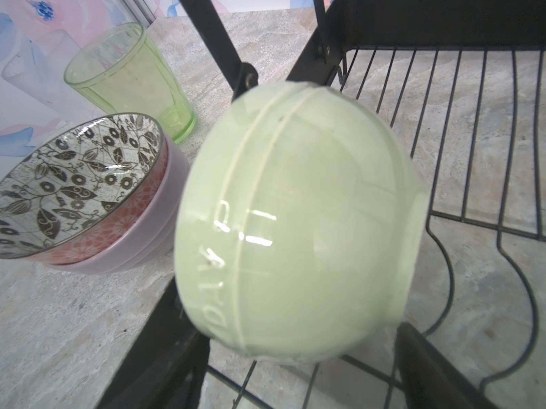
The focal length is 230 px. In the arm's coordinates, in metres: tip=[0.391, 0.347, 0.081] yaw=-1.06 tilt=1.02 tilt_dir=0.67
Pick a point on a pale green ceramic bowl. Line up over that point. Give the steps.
Pale green ceramic bowl: at (300, 222)
Going straight down, the gripper lands at: (299, 335)
Gap right in the image ≈ 0.014 m
Gap up in the image ≈ 0.022 m
Image right, in the arm's axes = (cos(yaw), sin(yaw)) = (cos(-1.06), sin(-1.06)) = (0.489, -0.872)
Image up, in the arm's axes = (-sin(yaw), cos(yaw)) = (0.872, 0.489)
Move = gap right × image right + gap up × image up = 0.014 × (0.489, -0.872) + 0.022 × (0.872, 0.489) = (0.026, -0.001) m
Target = tip + move = (0.391, 0.347) + (0.026, -0.001) = (0.417, 0.346) m
Length of the move = √(0.026² + (-0.001)²) = 0.026 m
Lined up before moving (within 0.02 m)? 0.026 ≥ 0.02, so no
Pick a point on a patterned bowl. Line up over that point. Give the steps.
Patterned bowl: at (68, 200)
Going straight down, the gripper lands at: (299, 335)
Gap right in the image ≈ -0.193 m
Gap up in the image ≈ 0.095 m
Image right, in the arm's axes = (cos(yaw), sin(yaw)) = (cos(-1.06), sin(-1.06)) = (0.489, -0.872)
Image up, in the arm's axes = (-sin(yaw), cos(yaw)) = (0.872, 0.489)
Move = gap right × image right + gap up × image up = -0.193 × (0.489, -0.872) + 0.095 × (0.872, 0.489) = (-0.012, 0.215) m
Target = tip + move = (0.391, 0.347) + (-0.012, 0.215) = (0.379, 0.562) m
Length of the move = √((-0.012)² + 0.215²) = 0.215 m
Lined up before moving (within 0.02 m)? 0.215 ≥ 0.02, so no
